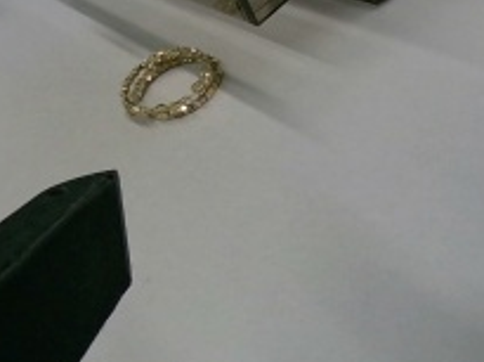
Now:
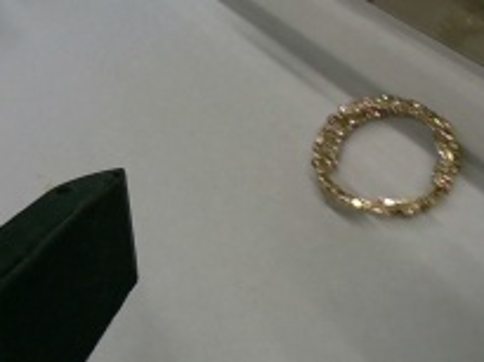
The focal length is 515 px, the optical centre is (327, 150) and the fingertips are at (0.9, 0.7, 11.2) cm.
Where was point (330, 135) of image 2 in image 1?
[135, 77]
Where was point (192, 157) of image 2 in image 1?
[49, 111]
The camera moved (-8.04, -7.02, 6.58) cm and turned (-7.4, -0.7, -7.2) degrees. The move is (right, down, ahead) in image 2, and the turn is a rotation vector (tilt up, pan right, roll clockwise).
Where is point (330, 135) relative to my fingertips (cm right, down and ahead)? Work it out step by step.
Same point in image 1: (135, 77)
Lens distortion: small
With the camera's turn undone = (135, 77) rotated by (7.4, 0.7, 7.2) degrees = (152, -16)
Disparity in x = 152 − 330 = -178 px
Pixels from centre = 152 − 327 = -175 px
Depth = (focal length × move right − pixels from centre × move ahead) / disparity = (515 × (-8.04) − (-175) × 6.58) / (-178) = (-4140.6 − (-1151.5)) / (-178) = -2989.1 / (-178) = 16.8 cm
Right of the camera = (x − centre x) × depth / focal length = (330 − 327) × 16.8 / 515 = 0.1 cm
Down from the camera = (y − centre y) × depth / focal length = (135 − 150) × 16.8 / 515 = -0.5 cm
Offset = (right, down, depth) − fingertips = (0.1, -0.5, 16.8) − (0.9, 0.7, 11.2) = (-0.8, -1.2, 5.6) cm
If I closed now, would that point be between the fingertips? no
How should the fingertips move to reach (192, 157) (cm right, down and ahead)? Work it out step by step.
Same point in image 1: (49, 111)
Lens distortion: small
With the camera's turn undone = (49, 111) rotated by (7.4, 0.7, 7.2) degrees = (62, 9)
Disparity in y = 9 − 157 = -148 px
Pixels from centre = 9 − 150 = -141 px
Depth = (focal length × move down − pixels from centre × move ahead) / disparity = (515 × (-7.02) − (-141) × 6.58) / (-148) = (-3615.3 − (-927.78)) / (-148) = -2687.52 / (-148) = 18.2 cm
Right of the camera = (x − centre x) × depth / focal length = (192 − 327) × 18.2 / 515 = -4.8 cm
Down from the camera = (y − centre y) × depth / focal length = (157 − 150) × 18.2 / 515 = 0.2 cm
Offset = (right, down, depth) − fingertips = (-4.8, 0.2, 18.2) − (0.9, 0.7, 11.2) = (-5.7, -0.5, 7.0) cm
If I closed now, would that point be between the fingertips? no
